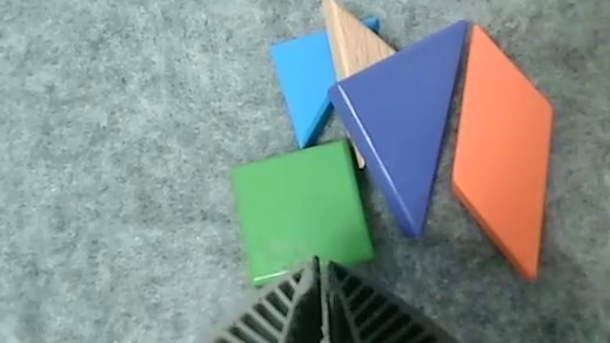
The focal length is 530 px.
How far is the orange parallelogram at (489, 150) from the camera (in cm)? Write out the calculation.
Real size ≈ 2.5 cm
Opposite edges: (455, 147), (549, 157)
Apparent size = √((549 − 455)² + (157 − 147)²) = 95 px
Depth = focal length × real size ÷ apparent size = 530 × 2.5 ÷ 95 = 13.9 cm
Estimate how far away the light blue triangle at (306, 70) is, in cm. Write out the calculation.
Real size ≈ 2.8 cm
Opposite edges: (297, 38), (322, 127)
Apparent size = √((322 − 297)² + (127 − 38)²) = 92 px
Depth = focal length × real size ÷ apparent size = 530 × 2.8 ÷ 92 = 16.1 cm
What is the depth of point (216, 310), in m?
0.154
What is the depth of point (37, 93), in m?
0.175
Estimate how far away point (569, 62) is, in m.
0.158
